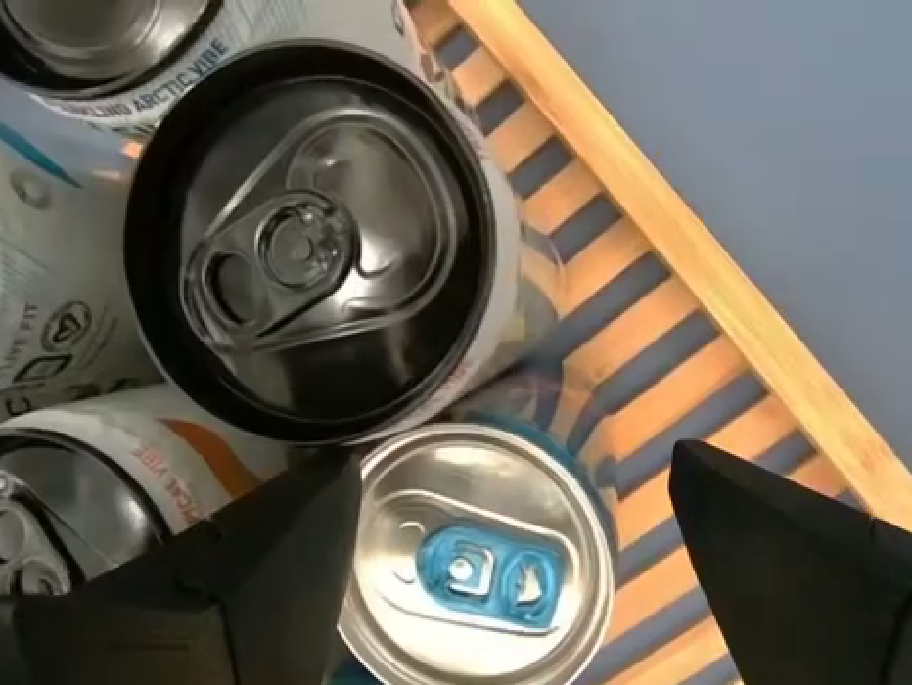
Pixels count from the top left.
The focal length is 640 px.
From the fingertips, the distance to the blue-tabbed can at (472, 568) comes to 1.9 centimetres.
